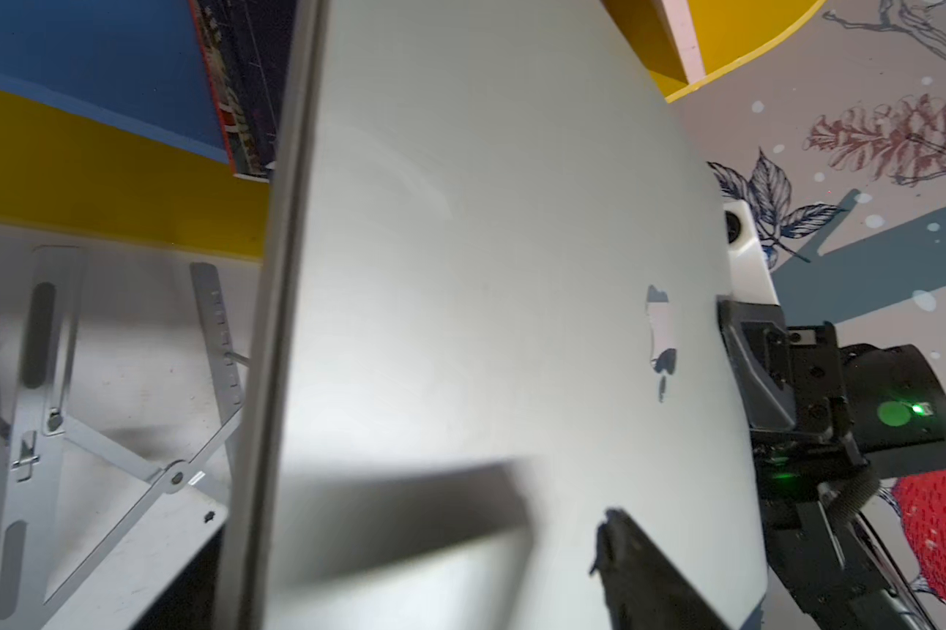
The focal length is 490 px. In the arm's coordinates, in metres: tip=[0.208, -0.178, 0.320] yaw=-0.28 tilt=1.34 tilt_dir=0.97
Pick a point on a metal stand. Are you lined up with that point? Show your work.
Metal stand: pixel (17, 508)
Spot straight below the gripper: (436, 530)
Error right in the picture ~ -0.002 m
Error up in the picture ~ 0.043 m
Picture right, in the arm's axes = (cos(yaw), sin(yaw)) = (cos(-0.28), sin(-0.28)) = (0.961, -0.276)
Picture up, in the arm's axes = (-sin(yaw), cos(yaw)) = (0.276, 0.961)
Move = error right * picture right + error up * picture up = -0.002 * (0.961, -0.276) + 0.043 * (0.276, 0.961) = (0.010, 0.042) m
Goal = tip + move = (0.208, -0.178) + (0.010, 0.042) = (0.218, -0.136) m
Distance to move = sqrt(0.010**2 + 0.042**2) = 0.043 m
Lined up (within 0.02 m)? 0.043 >= 0.02, so no
